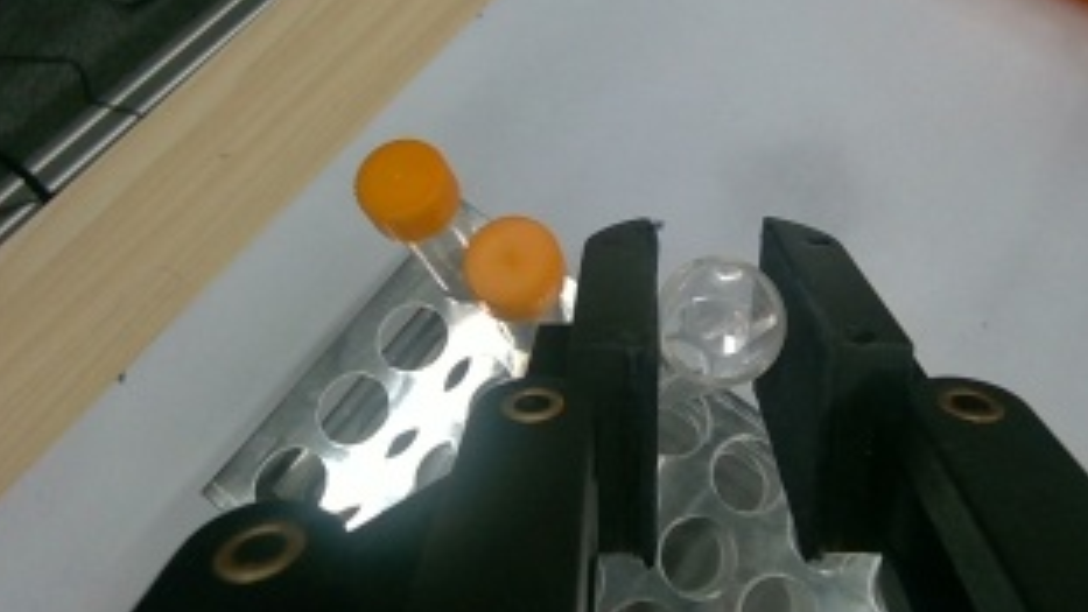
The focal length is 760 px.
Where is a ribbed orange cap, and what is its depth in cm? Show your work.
Pixel: (407, 190)
Opposite edges: (372, 152), (446, 226)
Size in pixels = √((446 − 372)² + (226 − 152)²) = 105 px
True size ≈ 2.3 cm
Depth = focal length × true size ÷ size in pixels = 760 × 2.3 ÷ 105 = 16.6 cm
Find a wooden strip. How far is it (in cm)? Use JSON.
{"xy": [26, 340], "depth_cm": 30.0}
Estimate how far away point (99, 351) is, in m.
0.298
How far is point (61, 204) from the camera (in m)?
0.322
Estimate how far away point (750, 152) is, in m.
0.310
